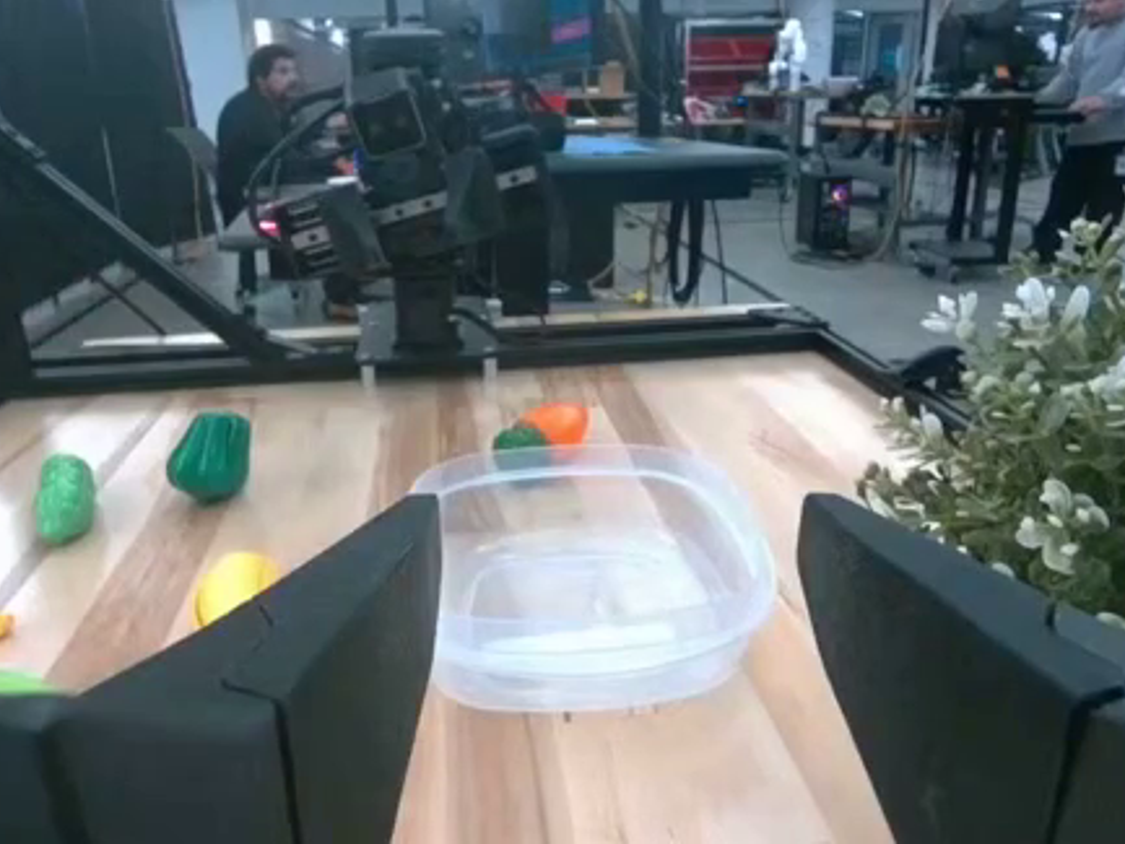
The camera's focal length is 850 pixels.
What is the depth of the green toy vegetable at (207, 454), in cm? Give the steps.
Physical span ≈ 5.5 cm
Edge pixels: (207, 414), (207, 502)
Span in pixels = 502 − 414 = 88 px
Depth = focal length × physical span / span in pixels = 850 × 5.5 / 88 = 53.1 cm
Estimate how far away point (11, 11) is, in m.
3.373
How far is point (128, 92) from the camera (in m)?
4.000
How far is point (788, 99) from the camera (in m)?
4.776
